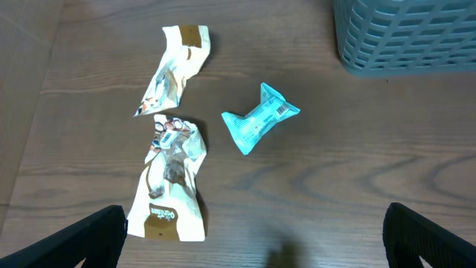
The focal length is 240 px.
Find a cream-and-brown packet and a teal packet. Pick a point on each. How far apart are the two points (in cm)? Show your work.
Cream-and-brown packet: pixel (164, 217), depth ≈ 40.9 cm
Teal packet: pixel (250, 126), depth ≈ 42.1 cm
Difference in the image plane ≈ 21.1 cm
Depth difference = 42.1 - 40.9 = 1.2 cm
Total distance = √(difference in the image plane² + depth difference²) = √(21.1² + 1.2²) = 21.1 cm
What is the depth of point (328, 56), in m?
0.474
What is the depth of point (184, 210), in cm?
39.1
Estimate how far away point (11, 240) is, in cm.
47.4
